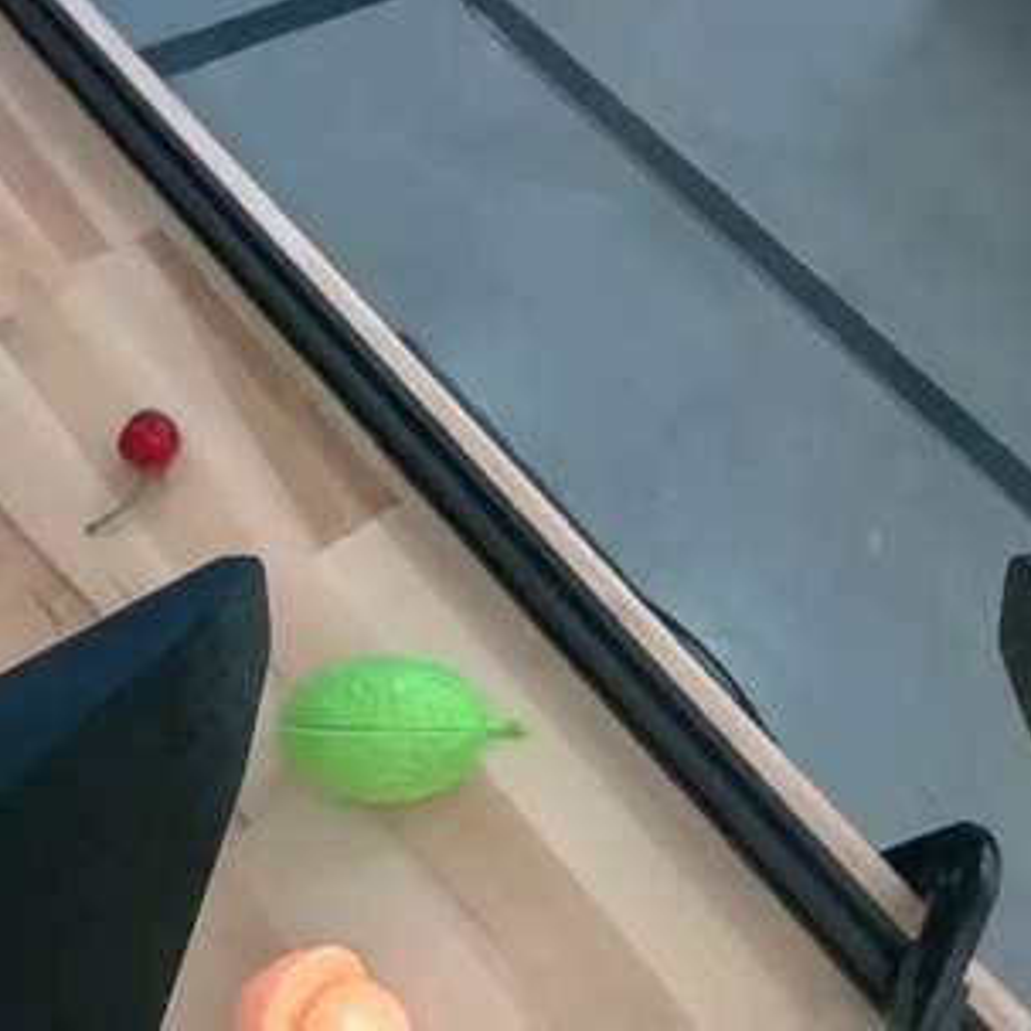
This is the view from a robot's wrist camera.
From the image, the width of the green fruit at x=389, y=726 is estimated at 46 millimetres.
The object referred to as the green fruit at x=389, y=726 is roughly 82 millimetres long.
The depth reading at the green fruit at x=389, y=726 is 362 millimetres.
